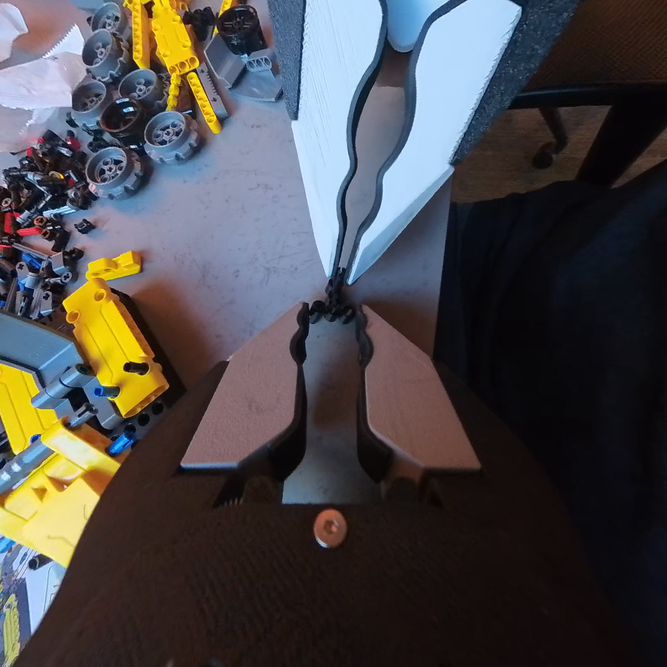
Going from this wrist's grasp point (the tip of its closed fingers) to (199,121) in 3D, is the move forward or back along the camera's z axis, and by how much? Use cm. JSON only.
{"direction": "forward", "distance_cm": 5.4}

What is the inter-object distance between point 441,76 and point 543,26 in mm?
28

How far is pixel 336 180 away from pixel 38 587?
0.242m

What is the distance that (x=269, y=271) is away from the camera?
0.554 feet

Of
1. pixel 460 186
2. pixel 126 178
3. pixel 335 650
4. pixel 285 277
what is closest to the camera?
pixel 335 650

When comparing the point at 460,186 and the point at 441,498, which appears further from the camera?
the point at 460,186

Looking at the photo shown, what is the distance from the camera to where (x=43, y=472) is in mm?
95

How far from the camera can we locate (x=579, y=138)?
2.877ft

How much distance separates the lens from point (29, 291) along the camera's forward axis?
0.181 metres

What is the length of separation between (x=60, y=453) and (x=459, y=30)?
0.185m

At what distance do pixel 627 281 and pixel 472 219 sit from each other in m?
0.147

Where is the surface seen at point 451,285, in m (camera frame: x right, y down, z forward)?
(0.095, -0.039, 0.225)

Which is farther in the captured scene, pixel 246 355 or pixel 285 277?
pixel 285 277

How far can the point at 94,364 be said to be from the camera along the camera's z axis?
13.2 cm

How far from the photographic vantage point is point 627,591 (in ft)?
0.364

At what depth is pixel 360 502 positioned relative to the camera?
133 mm

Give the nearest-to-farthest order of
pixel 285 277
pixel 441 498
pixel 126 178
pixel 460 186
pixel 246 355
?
pixel 441 498, pixel 246 355, pixel 285 277, pixel 126 178, pixel 460 186

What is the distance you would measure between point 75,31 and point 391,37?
302 millimetres

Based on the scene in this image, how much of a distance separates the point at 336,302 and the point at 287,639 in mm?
122

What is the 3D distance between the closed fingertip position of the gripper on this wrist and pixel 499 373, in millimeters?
119

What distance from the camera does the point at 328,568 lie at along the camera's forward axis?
0.148 ft

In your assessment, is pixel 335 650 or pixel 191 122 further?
pixel 191 122

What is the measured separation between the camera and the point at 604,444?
4.68 inches

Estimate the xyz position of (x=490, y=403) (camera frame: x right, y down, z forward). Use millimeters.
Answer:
(104, 47, 186)

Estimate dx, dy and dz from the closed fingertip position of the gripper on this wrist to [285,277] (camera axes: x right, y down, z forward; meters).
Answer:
(-0.028, -0.019, 0.014)

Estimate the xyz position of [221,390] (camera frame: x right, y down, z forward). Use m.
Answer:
(-0.033, 0.017, 0.083)

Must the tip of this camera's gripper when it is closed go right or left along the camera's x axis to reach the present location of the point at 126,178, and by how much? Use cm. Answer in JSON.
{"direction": "left", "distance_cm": 13.8}
